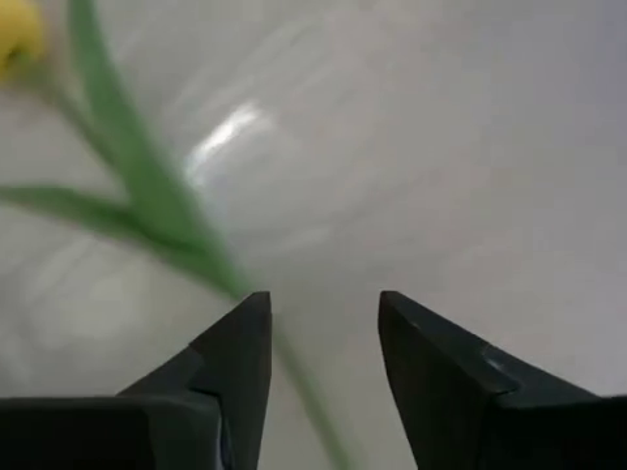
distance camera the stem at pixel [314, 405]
17.9 cm
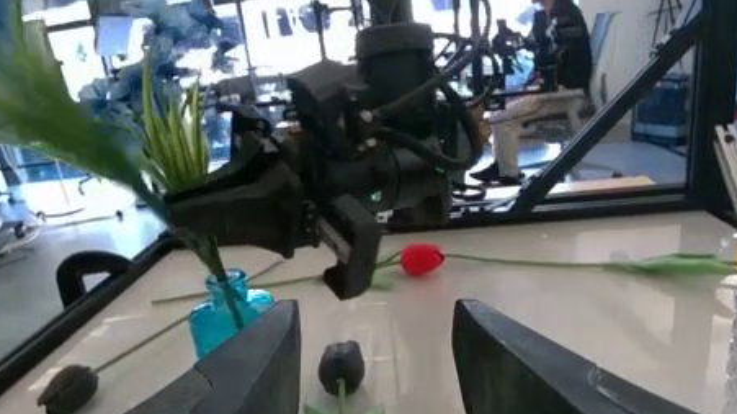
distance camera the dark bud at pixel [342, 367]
39.2 cm
